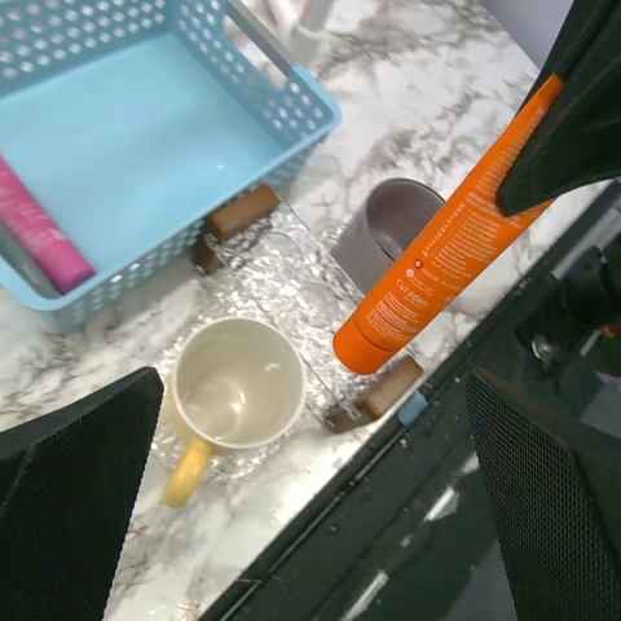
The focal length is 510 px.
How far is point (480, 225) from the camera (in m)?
0.191
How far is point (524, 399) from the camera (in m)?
0.116
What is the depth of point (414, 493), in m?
0.433
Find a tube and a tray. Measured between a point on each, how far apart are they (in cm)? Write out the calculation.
Tube: pixel (467, 233), depth: about 19.3 cm
Tray: pixel (131, 113), depth: about 45.1 cm
Offset in the image plane: about 27.8 cm
Depth offset = 45.1 - 19.3 = 25.8 cm
Straight-line distance = sqrt(offset in the image plane^2 + depth offset^2) = sqrt(27.8^2 + 25.8^2) = 37.9 cm
